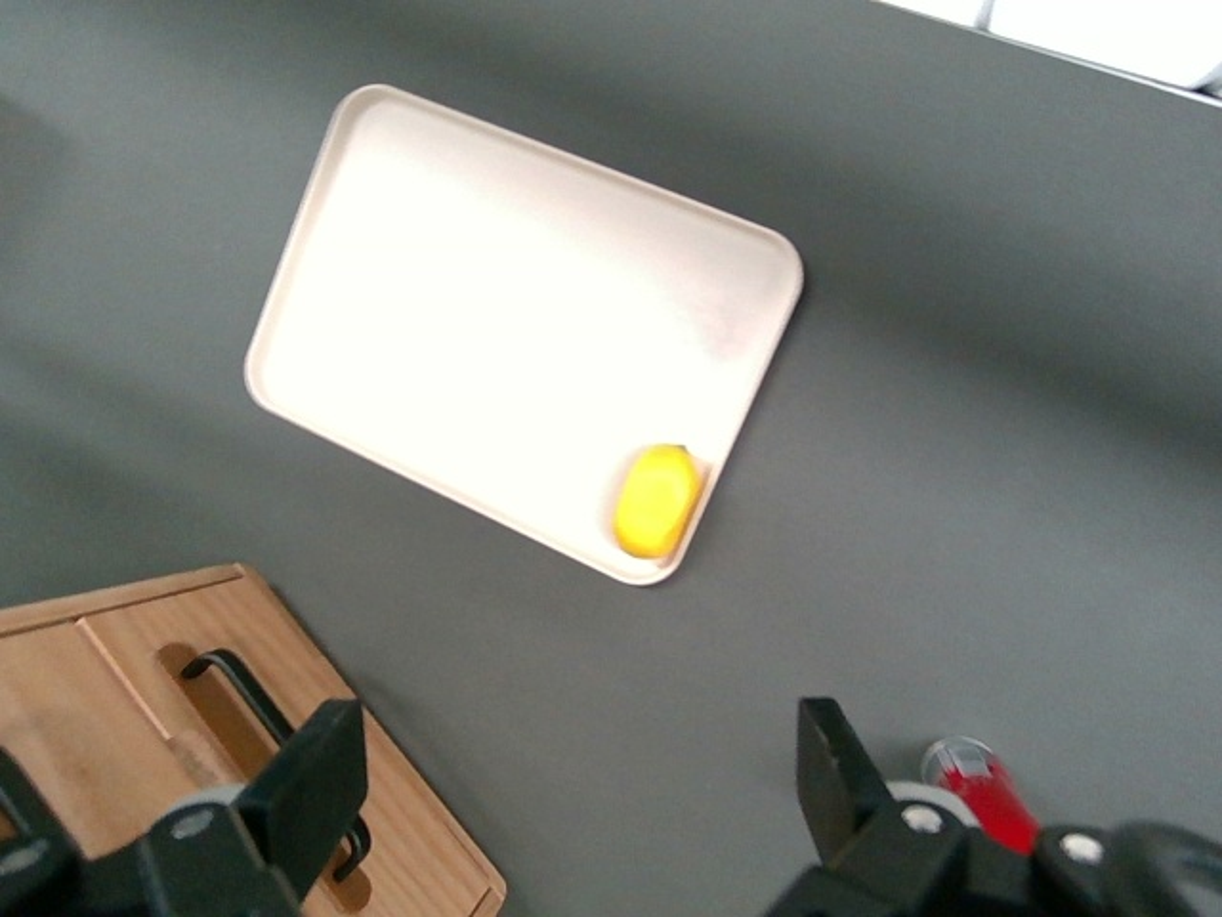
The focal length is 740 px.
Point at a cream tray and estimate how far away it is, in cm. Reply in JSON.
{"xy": [516, 287], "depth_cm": 55.2}
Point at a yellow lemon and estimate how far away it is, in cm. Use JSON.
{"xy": [653, 495], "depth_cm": 49.6}
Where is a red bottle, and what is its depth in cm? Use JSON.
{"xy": [986, 799], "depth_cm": 43.2}
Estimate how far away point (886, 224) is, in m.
0.50
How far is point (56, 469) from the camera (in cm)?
64.0
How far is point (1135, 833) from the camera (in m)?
0.09
